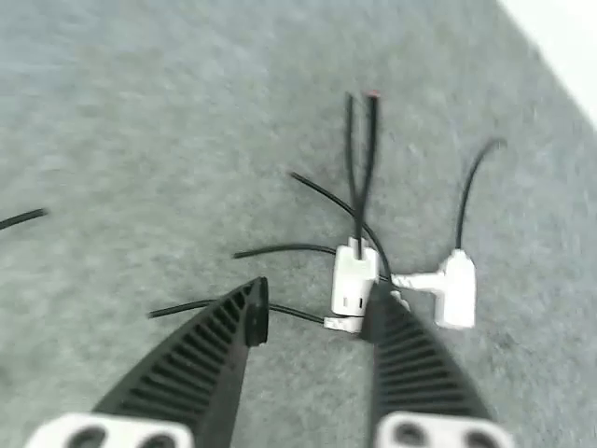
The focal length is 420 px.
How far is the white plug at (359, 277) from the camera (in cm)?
30.3
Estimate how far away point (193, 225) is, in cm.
31.9
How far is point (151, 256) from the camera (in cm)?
31.0
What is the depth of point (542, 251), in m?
0.35
